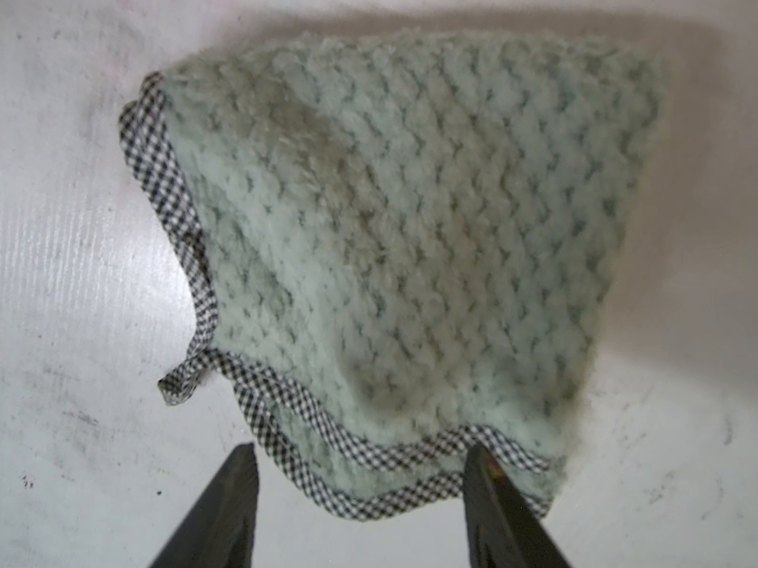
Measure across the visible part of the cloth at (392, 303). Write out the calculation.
Actual size ≈ 13.1 cm
Edge pixels: (392, 33), (392, 515)
Apparent size = 515 - 33 = 482 px
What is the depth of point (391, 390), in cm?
11.2
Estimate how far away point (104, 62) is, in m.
0.130
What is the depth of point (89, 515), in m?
0.191
